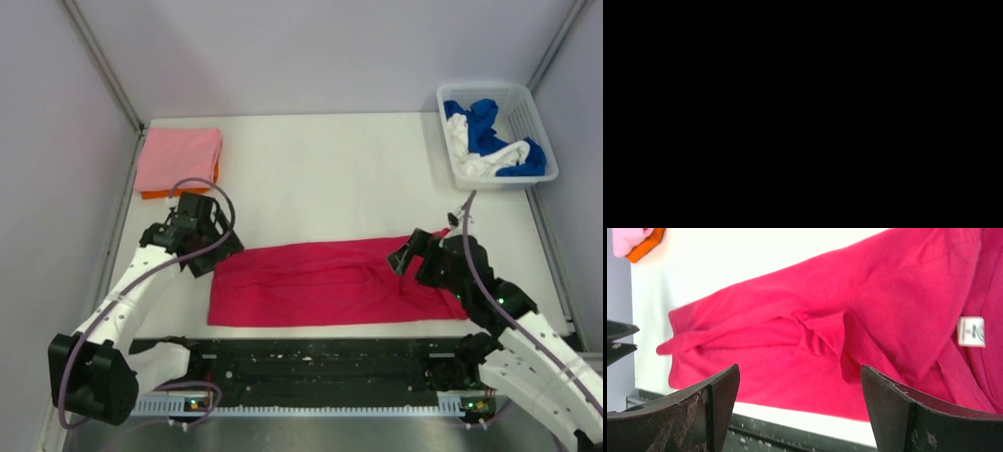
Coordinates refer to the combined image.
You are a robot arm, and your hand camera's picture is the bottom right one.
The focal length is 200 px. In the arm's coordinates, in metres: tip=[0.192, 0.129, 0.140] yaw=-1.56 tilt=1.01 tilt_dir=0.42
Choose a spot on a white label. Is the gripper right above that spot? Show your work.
White label: pixel (972, 332)
Spot straight below the gripper: (852, 360)
Error right in the picture: about 0.116 m
Error up in the picture: about 0.031 m
Picture right, in the arm's axes = (cos(yaw), sin(yaw)) = (cos(-1.56), sin(-1.56)) = (0.011, -1.000)
Picture up, in the arm's axes = (-sin(yaw), cos(yaw)) = (1.000, 0.011)
Move = error right * picture right + error up * picture up = 0.116 * (0.011, -1.000) + 0.031 * (1.000, 0.011) = (0.032, -0.116) m
New position = tip + move = (0.192, 0.129) + (0.032, -0.116) = (0.224, 0.013) m
Length of the move = sqrt(0.032^2 + (-0.116)^2) = 0.120 m
Lined up (within 0.02 m)? 0.120 >= 0.02, so no
